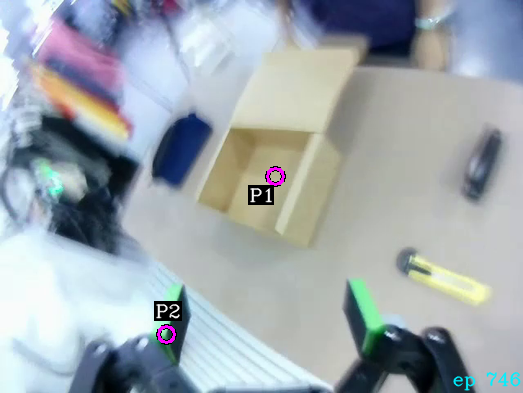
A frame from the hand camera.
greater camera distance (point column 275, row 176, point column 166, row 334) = point column 275, row 176
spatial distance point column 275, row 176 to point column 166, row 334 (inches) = 20.5
